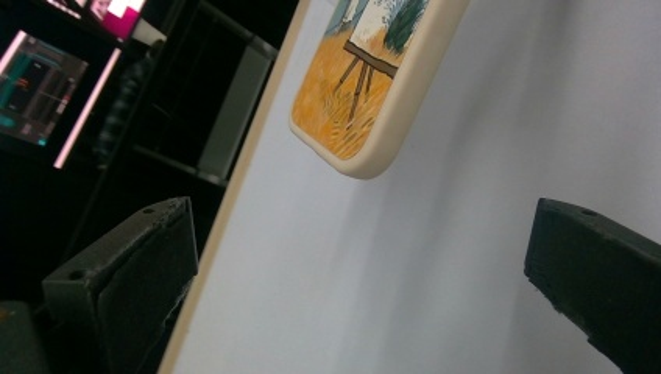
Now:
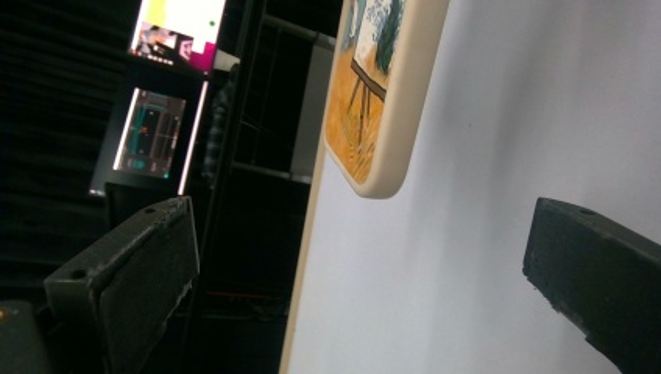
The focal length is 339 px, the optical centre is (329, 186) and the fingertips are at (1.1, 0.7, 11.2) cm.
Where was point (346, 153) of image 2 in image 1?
[327, 130]
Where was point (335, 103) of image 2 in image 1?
[314, 84]
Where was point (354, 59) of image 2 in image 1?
[350, 41]
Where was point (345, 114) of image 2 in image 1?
[329, 93]
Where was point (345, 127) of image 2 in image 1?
[328, 105]
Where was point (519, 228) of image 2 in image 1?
[468, 234]
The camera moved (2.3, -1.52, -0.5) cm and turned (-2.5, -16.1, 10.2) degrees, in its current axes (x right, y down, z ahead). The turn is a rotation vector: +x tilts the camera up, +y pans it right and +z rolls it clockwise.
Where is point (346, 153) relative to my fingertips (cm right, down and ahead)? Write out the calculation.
In image 1: (327, 130)
Lens distortion: small
Without the rotation = (327, 130) rotated by (2.5, 16.1, -10.2) degrees = (413, 105)
Disparity in x = 413 - 346 = 67 px
Pixels from centre = 413 - 329 = 84 px
Depth = (focal length * move right - pixels from centre * move ahead) / disparity = (339 * 2.3 - 84 * (-0.5)) / 67 = (779.7 - (-42)) / 67 = 821.7 / 67 = 12.3 cm
Right of the camera = (x - centre x) * depth / focal length = (346 - 329) * 12.3 / 339 = 0.6 cm
Down from the camera = (y - centre y) * depth / focal length = (153 - 186) * 12.3 / 339 = -1.2 cm
From the fingertips = (right, down, depth) - fingertips = (0.6, -1.2, 12.3) - (1.1, 0.7, 11.2) = (-0.5, -1.9, 1.1) cm
Is that point where the fingertips would close? no
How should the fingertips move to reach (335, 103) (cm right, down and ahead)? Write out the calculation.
In image 1: (314, 84)
Lens distortion: small
Without the rotation = (314, 84) rotated by (2.5, 16.1, -10.2) degrees = (391, 61)
Disparity in x = 391 - 335 = 56 px
Pixels from centre = 391 - 329 = 62 px
Depth = (focal length * move right - pixels from centre * move ahead) / disparity = (339 * 2.3 - 62 * (-0.5)) / 56 = (779.7 - (-31)) / 56 = 810.7 / 56 = 14.5 cm
Right of the camera = (x - centre x) * depth / focal length = (335 - 329) * 14.5 / 339 = 0.3 cm
Down from the camera = (y - centre y) * depth / focal length = (103 - 186) * 14.5 / 339 = -3.6 cm
From the fingertips = (right, down, depth) - fingertips = (0.3, -3.6, 14.5) - (1.1, 0.7, 11.2) = (-0.8, -4.3, 3.3) cm
Is that point where the fingertips would close? no
